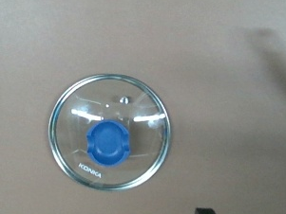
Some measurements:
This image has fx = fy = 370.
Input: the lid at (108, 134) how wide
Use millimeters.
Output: ~174 mm
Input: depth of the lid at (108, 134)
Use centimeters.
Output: ~47.5 cm
